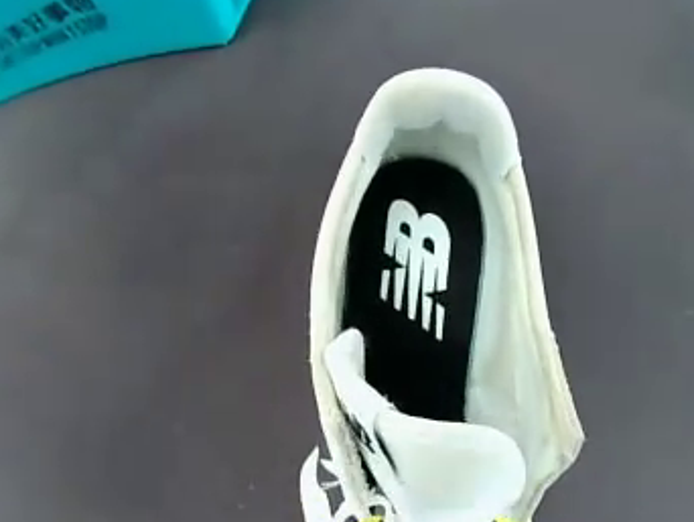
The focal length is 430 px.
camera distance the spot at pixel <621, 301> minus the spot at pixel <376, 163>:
6.4 cm
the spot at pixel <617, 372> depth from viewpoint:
20.1 cm
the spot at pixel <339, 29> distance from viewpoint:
26.1 cm
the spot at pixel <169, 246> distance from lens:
24.4 cm
